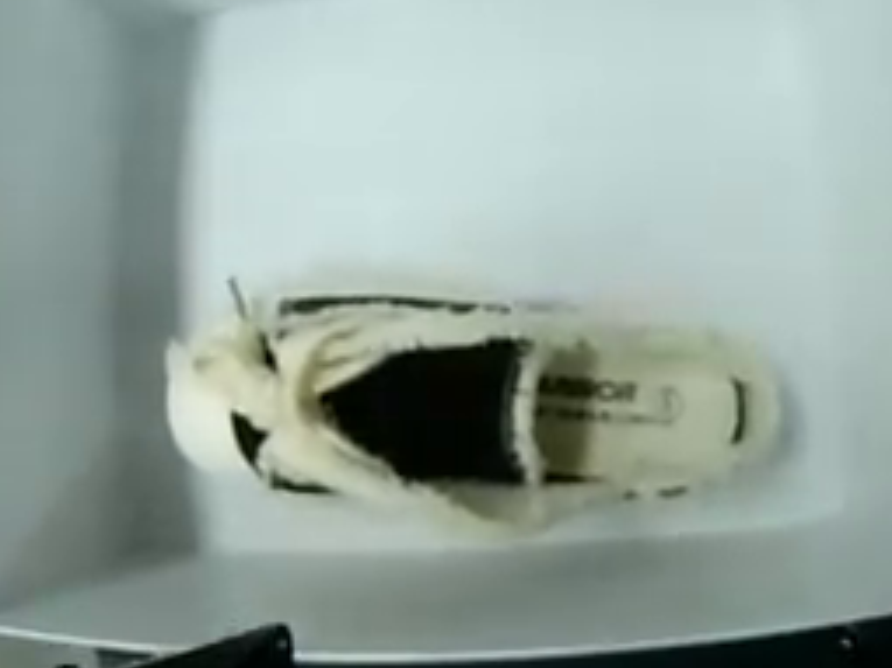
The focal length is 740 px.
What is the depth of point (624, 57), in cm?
33.8
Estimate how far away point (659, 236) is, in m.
0.34
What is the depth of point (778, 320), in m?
0.34
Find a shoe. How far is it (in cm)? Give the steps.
Pixel: (494, 417)
Opposite edges: (460, 524), (482, 305)
Apparent size = √((482 - 460)² + (524 - 305)²) = 220 px
True size ≈ 8.1 cm
Depth = focal length × true size / apparent size = 740 × 8.1 / 220 = 27.2 cm
